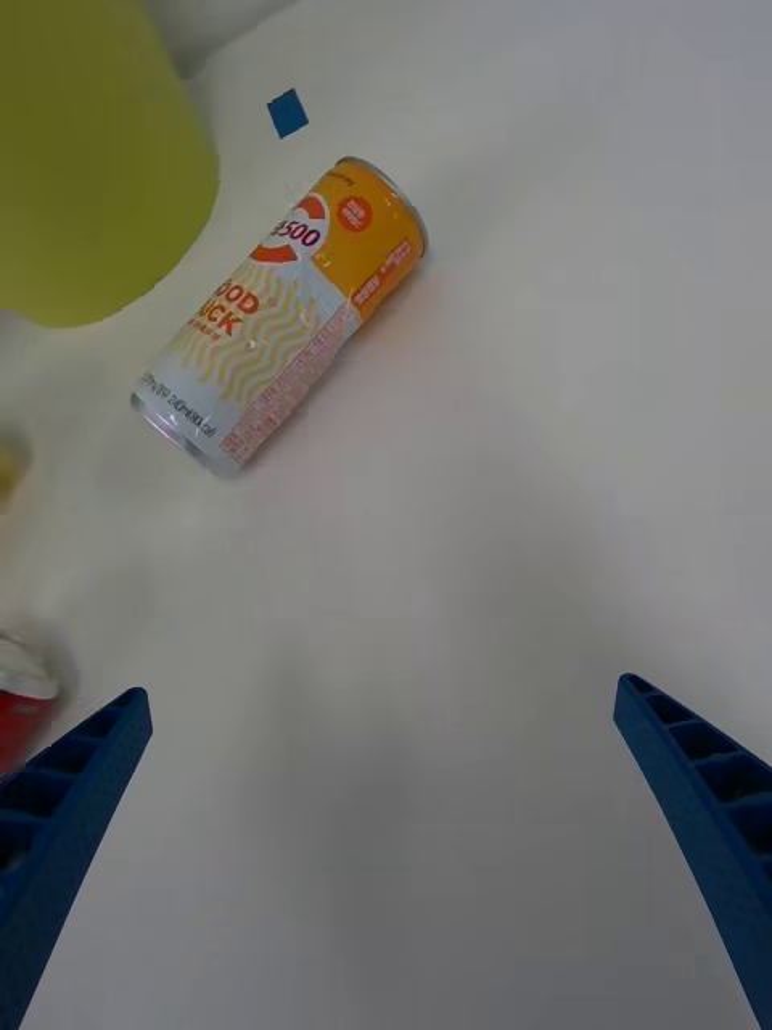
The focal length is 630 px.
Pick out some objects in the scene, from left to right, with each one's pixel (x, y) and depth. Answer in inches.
yellow object: [108, 168]; 11.3 in
orange and white can: [242, 364]; 9.3 in
small blue square: [287, 113]; 14.1 in

